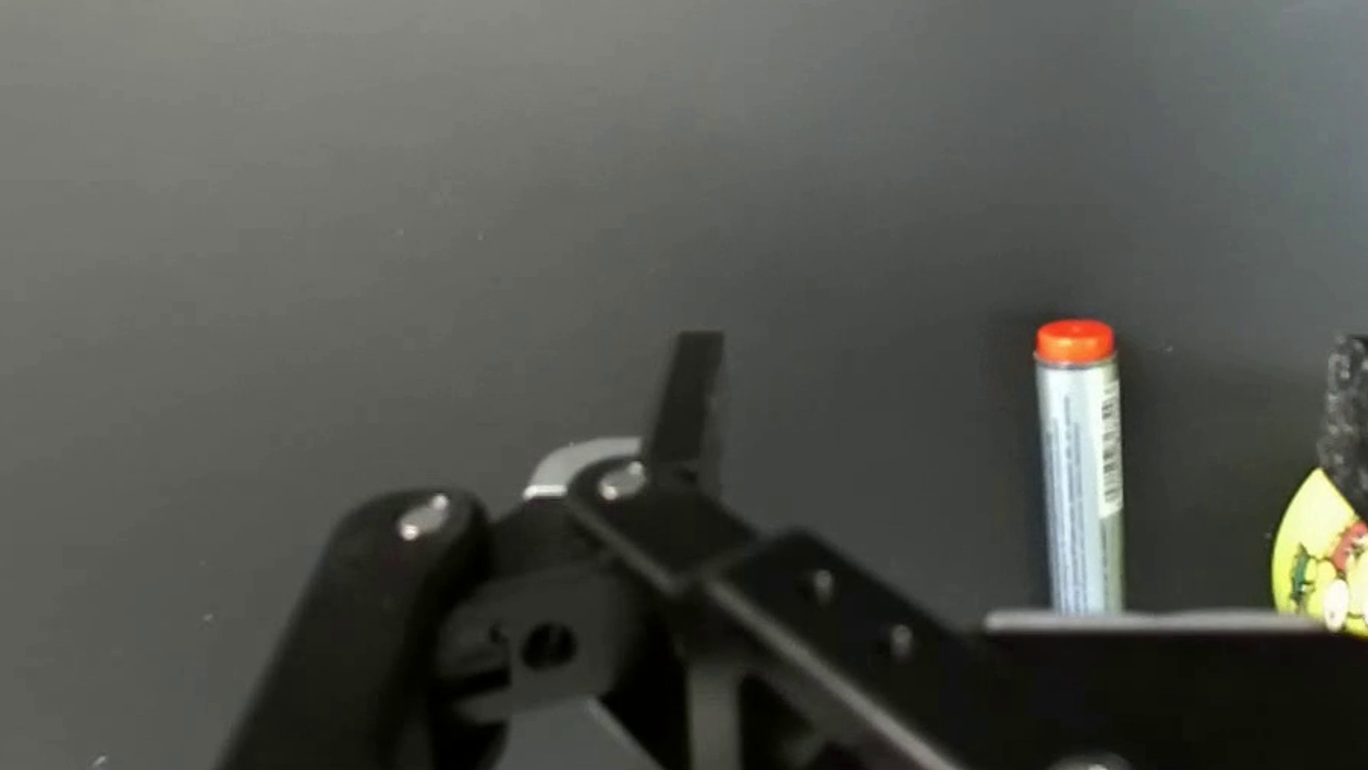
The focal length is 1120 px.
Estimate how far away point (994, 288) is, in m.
0.275
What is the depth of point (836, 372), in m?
0.283
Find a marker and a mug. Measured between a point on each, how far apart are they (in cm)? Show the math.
Marker: pixel (1084, 477), depth ~ 26.5 cm
Mug: pixel (1342, 582), depth ~ 24.9 cm
Difference in the image plane ~ 5.8 cm
Depth difference = 26.5 - 24.9 = 1.6 cm
Straight-line distance = sqrt(difference in the image plane**2 + depth difference**2) = sqrt(5.8**2 + 1.6**2) = 6.0 cm
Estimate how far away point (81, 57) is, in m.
0.284
